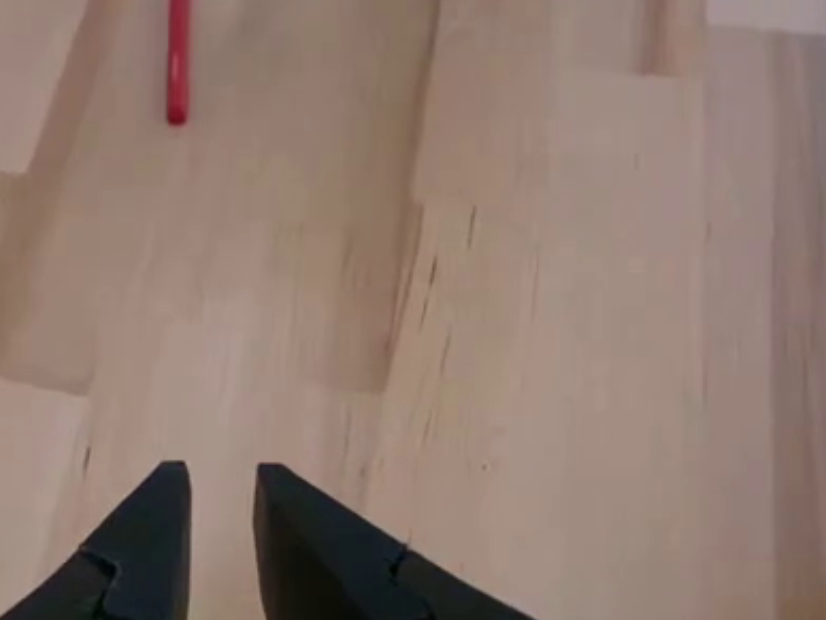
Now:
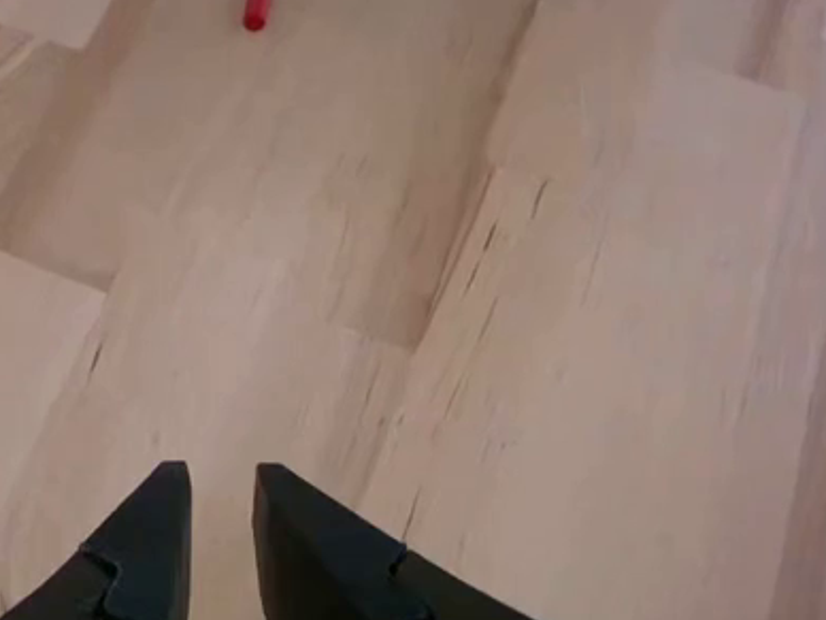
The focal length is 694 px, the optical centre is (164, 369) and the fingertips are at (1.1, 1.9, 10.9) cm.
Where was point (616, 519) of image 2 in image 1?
[606, 522]
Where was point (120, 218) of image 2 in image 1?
[87, 323]
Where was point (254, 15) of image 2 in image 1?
[176, 111]
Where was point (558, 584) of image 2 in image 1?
[561, 597]
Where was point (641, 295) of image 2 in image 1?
[587, 296]
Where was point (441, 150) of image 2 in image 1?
[372, 198]
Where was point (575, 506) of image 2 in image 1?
[563, 516]
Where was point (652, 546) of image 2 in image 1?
[645, 545]
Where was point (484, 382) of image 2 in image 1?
[453, 410]
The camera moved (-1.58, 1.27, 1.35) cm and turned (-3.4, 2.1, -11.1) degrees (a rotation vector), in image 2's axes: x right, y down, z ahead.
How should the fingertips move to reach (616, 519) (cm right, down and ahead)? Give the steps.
Same point in image 1: (606, 522)
Lens distortion: small
Without the rotation = (606, 522) rotated by (3.4, -2.1, 11.1) degrees = (533, 553)
Disparity in x = 533 - 616 = -83 px
Pixels from centre = 533 - 164 = 369 px
Depth = (focal length · move right - pixels from centre · move ahead) / disparity = (694 · (-1.58) - 369 · 1.35) / (-83) = (-1096.52 - 498.15) / (-83) = -1594.67 / (-83) = 19.2 cm
Right of the camera = (x - centre x) · depth / focal length = (616 - 164) · 19.2 / 694 = 12.5 cm
Down from the camera = (y - centre y) · depth / focal length = (519 - 369) · 19.2 / 694 = 4.1 cm
Offset = (right, down, depth) - fingertips = (12.5, 4.1, 19.2) - (1.1, 1.9, 10.9) = (11.4, 2.2, 8.3) cm
Between the fingers? no
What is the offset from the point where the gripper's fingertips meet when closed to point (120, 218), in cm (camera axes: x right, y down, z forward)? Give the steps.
Same point in image 1: (87, 323)
Lens distortion: small
Without the rotation = (87, 323) rotated by (3.4, -2.1, 11.1) degrees = (75, 265)
Disparity in y = 265 - 218 = 47 px
Pixels from centre = 265 - 369 = -104 px
Depth = (focal length · move down - pixels from centre · move ahead) / disparity = (694 · 1.27 - (-104) · 1.35) / 47 = (881.38 - (-140.4)) / 47 = 1021.78 / 47 = 21.7 cm
Right of the camera = (x - centre x) · depth / focal length = (120 - 164) · 21.7 / 694 = -1.4 cm
Down from the camera = (y - centre y) · depth / focal length = (218 - 369) · 21.7 / 694 = -4.7 cm
Offset = (right, down, depth) - fingertips = (-1.4, -4.7, 21.7) - (1.1, 1.9, 10.9) = (-2.5, -6.6, 10.8) cm
Between the fingers? no
